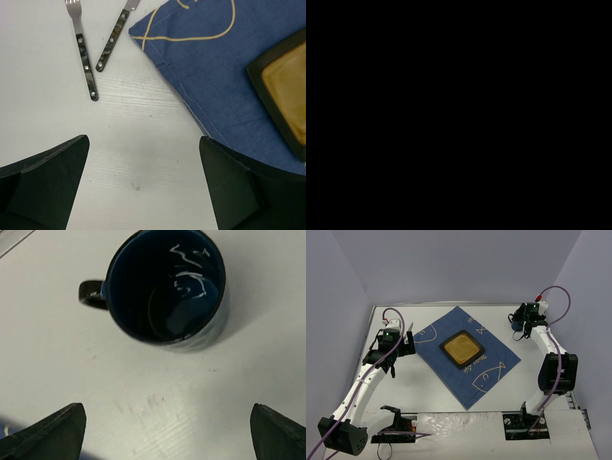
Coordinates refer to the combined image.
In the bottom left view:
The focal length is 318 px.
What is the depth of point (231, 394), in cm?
28.7
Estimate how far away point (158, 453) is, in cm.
29.9
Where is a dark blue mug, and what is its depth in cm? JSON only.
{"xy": [169, 284], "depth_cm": 30.3}
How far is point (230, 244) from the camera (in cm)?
30.0
